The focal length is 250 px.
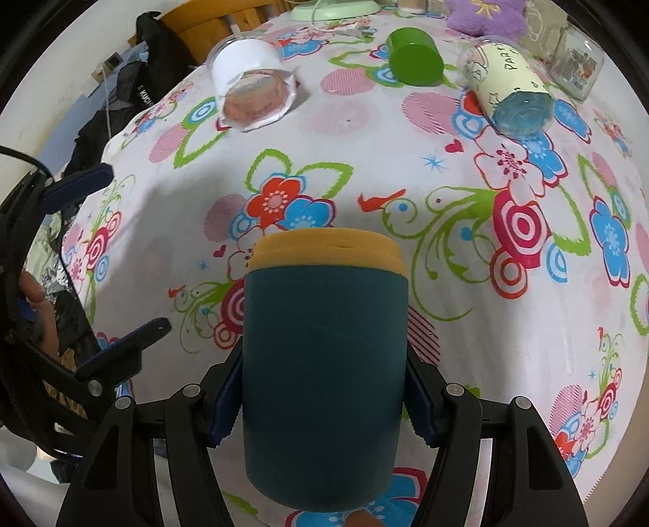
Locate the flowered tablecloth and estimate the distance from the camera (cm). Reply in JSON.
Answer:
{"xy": [467, 324], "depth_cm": 11.5}

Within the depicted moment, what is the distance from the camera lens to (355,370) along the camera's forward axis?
72 millimetres

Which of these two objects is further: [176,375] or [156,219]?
[156,219]

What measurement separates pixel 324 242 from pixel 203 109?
256 millimetres

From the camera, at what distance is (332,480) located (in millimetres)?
63

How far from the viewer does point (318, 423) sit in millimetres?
67

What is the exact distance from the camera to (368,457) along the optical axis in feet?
0.220

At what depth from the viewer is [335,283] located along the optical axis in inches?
2.98

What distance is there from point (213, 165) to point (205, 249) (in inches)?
3.03

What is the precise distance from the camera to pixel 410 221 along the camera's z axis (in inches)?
5.30

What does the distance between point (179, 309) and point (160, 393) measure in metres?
0.063

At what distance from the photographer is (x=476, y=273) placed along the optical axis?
0.120 metres

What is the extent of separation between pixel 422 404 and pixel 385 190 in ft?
0.390

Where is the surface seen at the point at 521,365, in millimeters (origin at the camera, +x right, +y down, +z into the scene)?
(112, 50, 101)

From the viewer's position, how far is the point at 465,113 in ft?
0.489

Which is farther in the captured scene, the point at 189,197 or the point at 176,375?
the point at 189,197

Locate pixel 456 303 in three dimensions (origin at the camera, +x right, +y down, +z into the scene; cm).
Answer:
(7.1, 1.4, 11.9)

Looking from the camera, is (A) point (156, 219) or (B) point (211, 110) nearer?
(A) point (156, 219)
